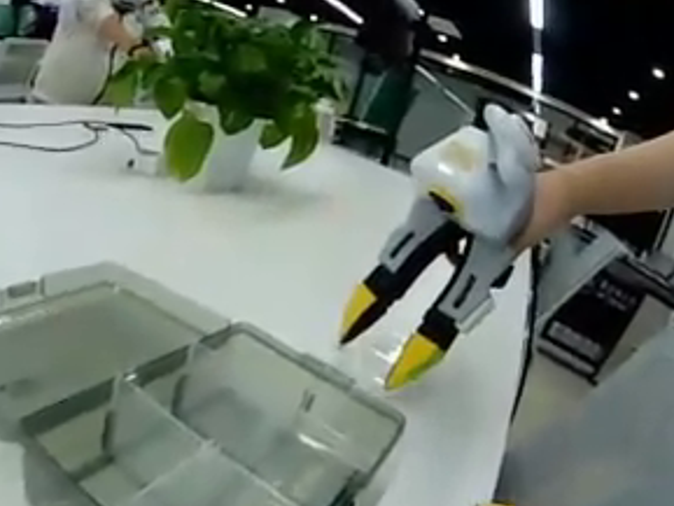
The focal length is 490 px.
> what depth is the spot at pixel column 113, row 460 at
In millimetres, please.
about 204 mm
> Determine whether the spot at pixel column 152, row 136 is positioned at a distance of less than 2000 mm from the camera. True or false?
true
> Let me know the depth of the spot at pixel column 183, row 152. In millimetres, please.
about 650 mm
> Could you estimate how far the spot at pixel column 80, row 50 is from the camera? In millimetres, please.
about 1643 mm
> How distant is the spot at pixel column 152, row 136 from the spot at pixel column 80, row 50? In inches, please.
about 41.0 in
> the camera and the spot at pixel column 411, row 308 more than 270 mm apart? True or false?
true
